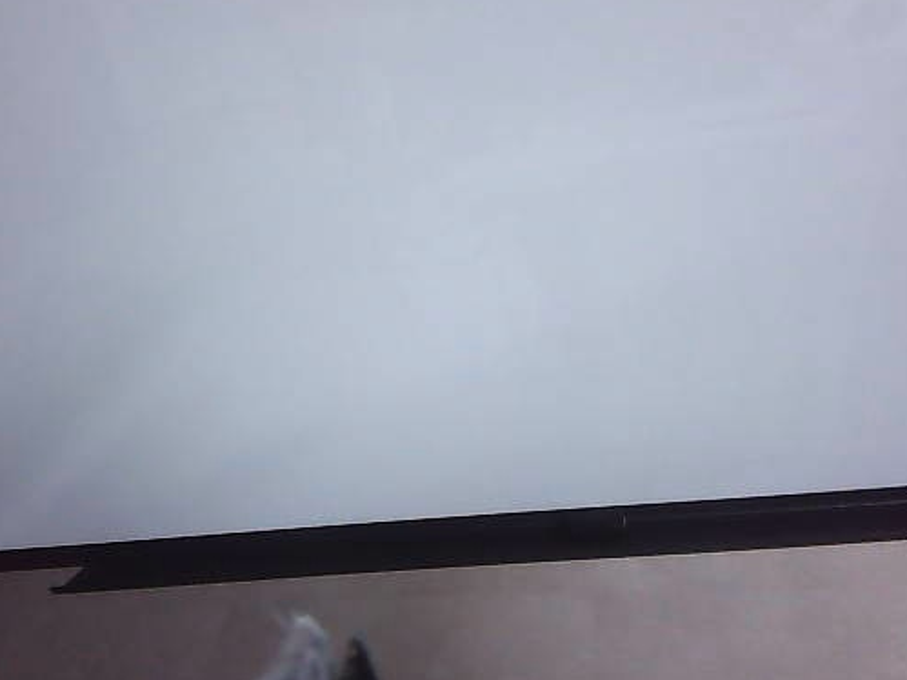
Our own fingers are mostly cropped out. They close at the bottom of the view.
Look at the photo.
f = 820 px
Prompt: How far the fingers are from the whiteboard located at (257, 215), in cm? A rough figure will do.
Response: approx. 34 cm

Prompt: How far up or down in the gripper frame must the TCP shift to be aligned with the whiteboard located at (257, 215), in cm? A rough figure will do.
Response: down: 7 cm

